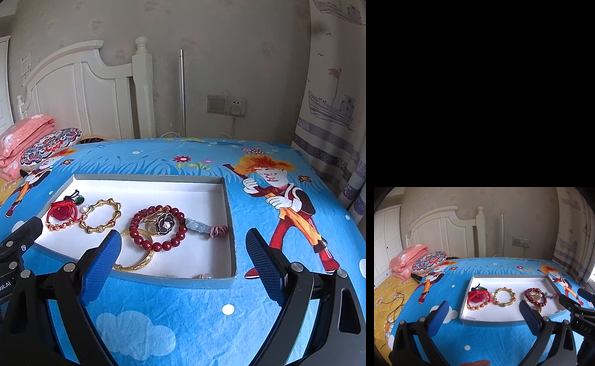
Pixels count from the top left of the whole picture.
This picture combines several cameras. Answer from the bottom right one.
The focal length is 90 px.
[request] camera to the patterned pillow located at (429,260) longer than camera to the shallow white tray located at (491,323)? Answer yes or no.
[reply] Yes
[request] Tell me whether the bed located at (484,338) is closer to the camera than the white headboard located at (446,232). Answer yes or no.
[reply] Yes
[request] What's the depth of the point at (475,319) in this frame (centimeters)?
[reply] The point at (475,319) sits about 18.7 cm away.
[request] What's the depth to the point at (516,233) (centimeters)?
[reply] About 70.2 cm.
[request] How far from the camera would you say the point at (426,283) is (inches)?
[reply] Depth: 12.3 in.
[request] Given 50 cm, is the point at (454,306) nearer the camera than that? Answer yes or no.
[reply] Yes
